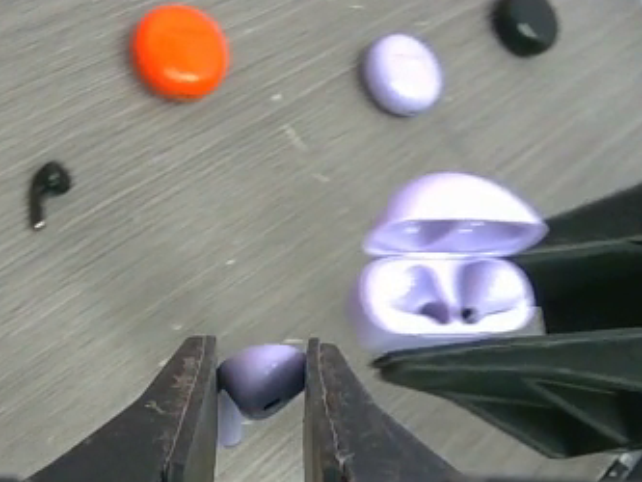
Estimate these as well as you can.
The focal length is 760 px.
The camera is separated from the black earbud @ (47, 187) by 33.3 centimeters.
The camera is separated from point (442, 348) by 19.9 centimeters.
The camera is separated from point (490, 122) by 50.2 centimeters.
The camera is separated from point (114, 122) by 36.6 centimeters.
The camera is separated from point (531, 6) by 52.9 centimeters.
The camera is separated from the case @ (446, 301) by 19.3 centimeters.
